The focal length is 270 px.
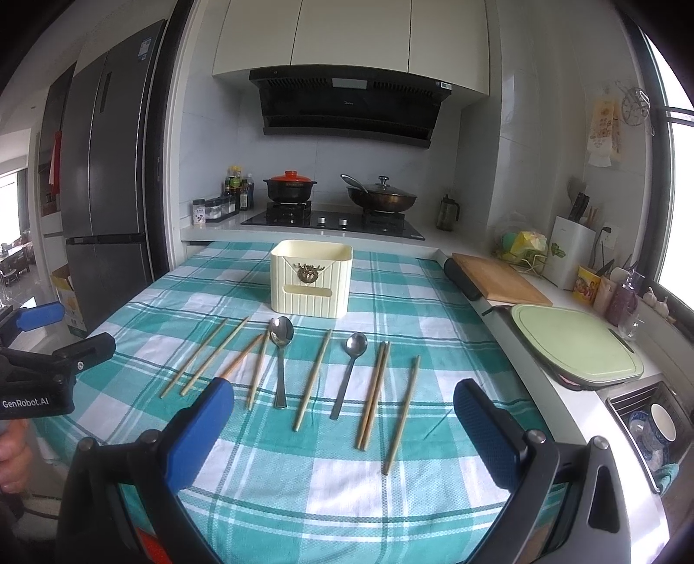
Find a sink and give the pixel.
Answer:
(651, 425)

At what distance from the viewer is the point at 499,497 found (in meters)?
0.207

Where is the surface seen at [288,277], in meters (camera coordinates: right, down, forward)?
(-0.106, -0.043, 0.514)

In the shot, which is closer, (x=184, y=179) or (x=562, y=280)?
(x=562, y=280)

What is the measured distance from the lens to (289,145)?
129.0 cm

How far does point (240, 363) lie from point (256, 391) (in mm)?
70

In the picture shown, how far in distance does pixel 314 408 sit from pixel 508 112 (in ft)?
4.037

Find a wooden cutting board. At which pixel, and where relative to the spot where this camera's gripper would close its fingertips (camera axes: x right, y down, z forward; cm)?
[499,278], offset (43.4, -9.7, 51.8)

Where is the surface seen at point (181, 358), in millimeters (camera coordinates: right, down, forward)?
(-274, 99, 387)

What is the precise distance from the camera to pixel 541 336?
0.398 metres

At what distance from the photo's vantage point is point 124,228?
0.875 metres

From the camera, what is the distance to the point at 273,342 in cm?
46.0

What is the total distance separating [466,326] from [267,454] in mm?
488

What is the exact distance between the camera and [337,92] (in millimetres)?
991

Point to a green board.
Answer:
(573, 343)

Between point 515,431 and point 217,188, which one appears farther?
point 217,188

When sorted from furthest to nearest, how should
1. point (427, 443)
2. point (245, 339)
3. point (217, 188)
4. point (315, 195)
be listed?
1. point (315, 195)
2. point (217, 188)
3. point (245, 339)
4. point (427, 443)

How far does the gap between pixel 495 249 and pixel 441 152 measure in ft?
2.218

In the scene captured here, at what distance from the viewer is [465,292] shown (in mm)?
657

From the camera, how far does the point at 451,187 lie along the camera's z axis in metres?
1.345
